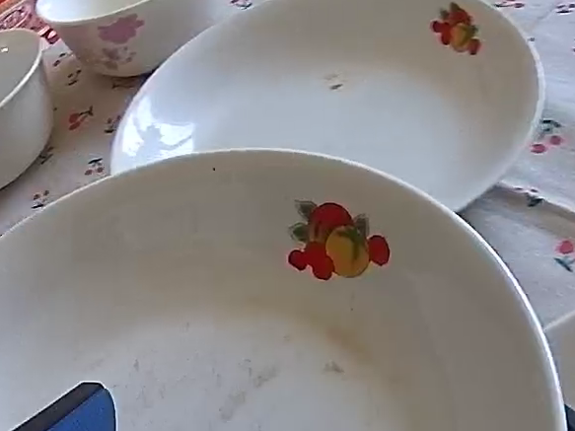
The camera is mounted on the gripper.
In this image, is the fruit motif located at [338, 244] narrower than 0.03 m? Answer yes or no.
Yes
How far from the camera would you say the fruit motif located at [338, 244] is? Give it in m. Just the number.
0.165
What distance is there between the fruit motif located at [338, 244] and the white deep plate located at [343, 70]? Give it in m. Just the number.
0.206
